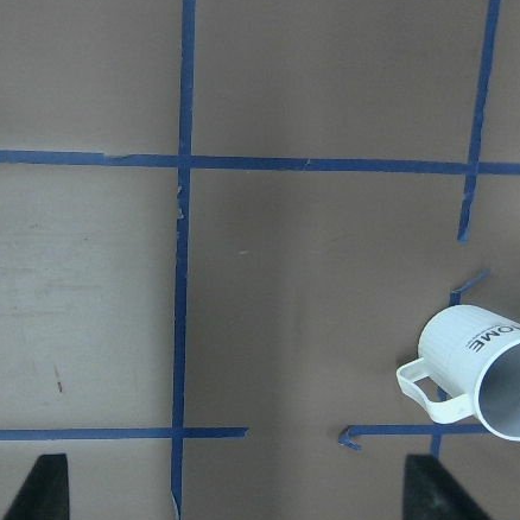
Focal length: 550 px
So is the cup left of the fingers, or right of them?
Answer:
right
gripper pushed 13 cm where it points... still short of the cup? (Y/N)
Answer:
Y
